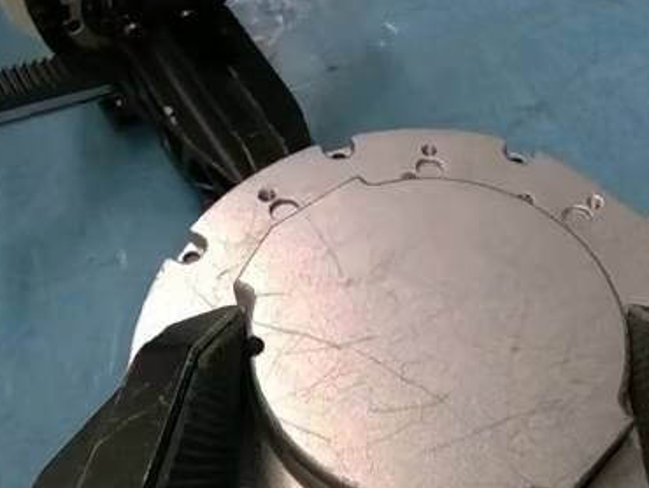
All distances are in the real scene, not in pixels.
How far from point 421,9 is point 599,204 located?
126mm

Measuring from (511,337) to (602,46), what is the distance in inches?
5.28

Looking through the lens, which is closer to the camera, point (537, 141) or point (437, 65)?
point (537, 141)

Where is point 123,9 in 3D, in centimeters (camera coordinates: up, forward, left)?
(5.2, 15.7, 4.5)

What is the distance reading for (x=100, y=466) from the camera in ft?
0.220

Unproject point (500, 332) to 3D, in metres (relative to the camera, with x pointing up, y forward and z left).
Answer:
(-0.013, 0.096, -0.025)

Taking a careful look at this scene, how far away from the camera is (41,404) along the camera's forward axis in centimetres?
16.1

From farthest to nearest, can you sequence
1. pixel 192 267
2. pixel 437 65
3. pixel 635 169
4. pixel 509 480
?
pixel 437 65 → pixel 635 169 → pixel 192 267 → pixel 509 480

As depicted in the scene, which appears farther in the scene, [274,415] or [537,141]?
[537,141]

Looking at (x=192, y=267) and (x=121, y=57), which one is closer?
(x=192, y=267)

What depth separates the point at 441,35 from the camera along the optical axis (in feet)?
0.695

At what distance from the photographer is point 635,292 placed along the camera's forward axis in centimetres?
10.4

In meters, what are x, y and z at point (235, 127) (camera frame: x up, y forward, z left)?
(0.026, 0.154, 0.019)

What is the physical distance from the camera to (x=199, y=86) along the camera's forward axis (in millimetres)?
159

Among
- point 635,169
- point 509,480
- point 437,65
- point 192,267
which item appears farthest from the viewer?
point 437,65

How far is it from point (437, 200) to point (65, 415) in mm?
101

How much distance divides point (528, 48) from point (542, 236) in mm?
115

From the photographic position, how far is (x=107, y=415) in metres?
0.074

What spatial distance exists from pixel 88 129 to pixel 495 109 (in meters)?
0.122

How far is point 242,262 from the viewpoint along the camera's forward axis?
0.375ft

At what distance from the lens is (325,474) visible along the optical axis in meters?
0.086

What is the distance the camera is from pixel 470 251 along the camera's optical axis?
105 millimetres
